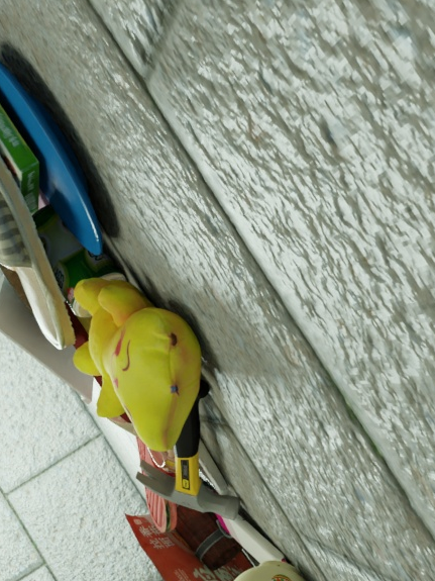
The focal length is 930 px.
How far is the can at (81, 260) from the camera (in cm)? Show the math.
Opposite edges: (49, 205), (123, 280)
True span parallel to the image plane ≈ 11.5 cm
Span in the image = √((123 - 49)² + (280 - 205)²) = 105 px
Distance from the camera = focal length · true span / span in the image = 930 · 11.5 / 105 = 101.9 cm
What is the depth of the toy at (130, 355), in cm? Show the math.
Opposite edges: (79, 282), (170, 450)
True span parallel to the image plane ≈ 18.3 cm
Span in the image = √((170 - 79)² + (450 - 282)²) = 191 px
Distance from the camera = focal length · true span / span in the image = 930 · 18.3 / 191 = 89.1 cm
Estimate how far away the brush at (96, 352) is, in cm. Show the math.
Opposite edges: (116, 302), (111, 420)
True span parallel to the image plane ≈ 13.4 cm
Span in the image = √((116 - 111)² + (420 - 302)²) = 118 px
Distance from the camera = focal length · true span / span in the image = 930 · 13.4 / 118 = 105.6 cm
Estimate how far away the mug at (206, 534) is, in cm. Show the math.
Opposite edges: (178, 507), (229, 563)
True span parallel to the image plane ≈ 10.8 cm
Span in the image = √((229 - 178)² + (563 - 507)²) = 76 px
Distance from the camera = focal length · true span / span in the image = 930 · 10.8 / 76 = 132.2 cm
